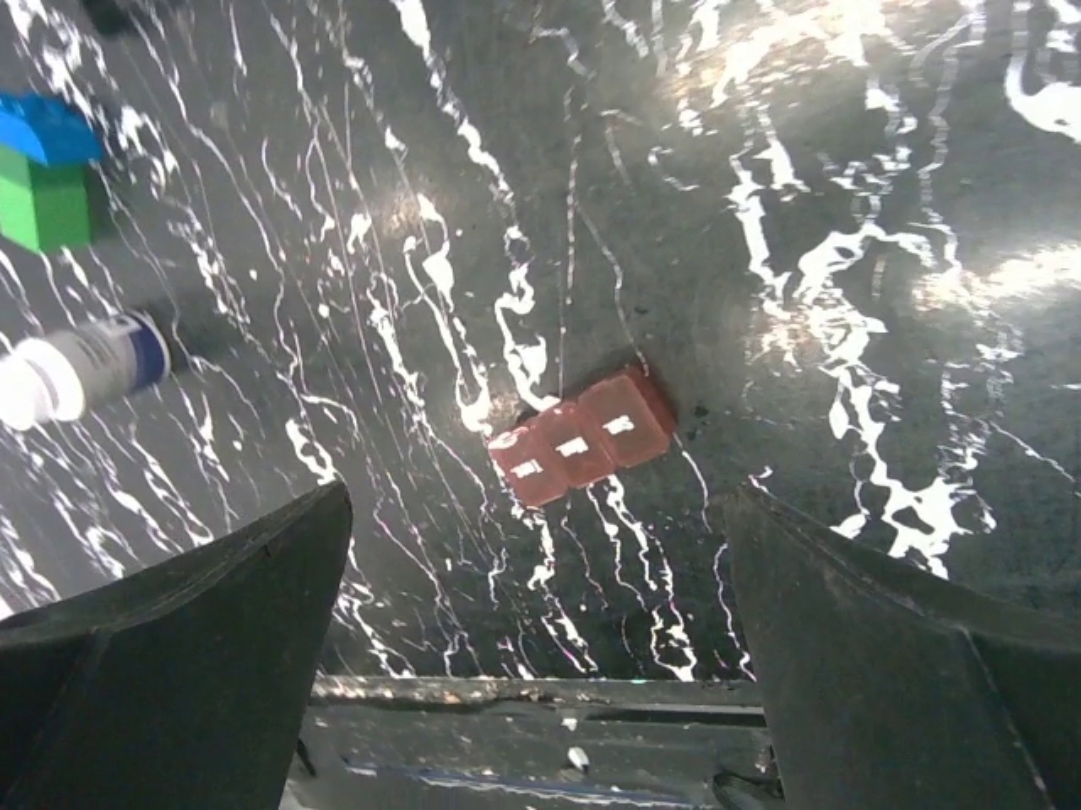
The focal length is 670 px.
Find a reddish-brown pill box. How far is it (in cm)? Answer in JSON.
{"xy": [629, 405], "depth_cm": 28.5}
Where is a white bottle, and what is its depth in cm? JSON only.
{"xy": [58, 375], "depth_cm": 36.7}
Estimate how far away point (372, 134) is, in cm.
30.5
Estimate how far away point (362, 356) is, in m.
0.362
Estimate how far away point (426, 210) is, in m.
0.310
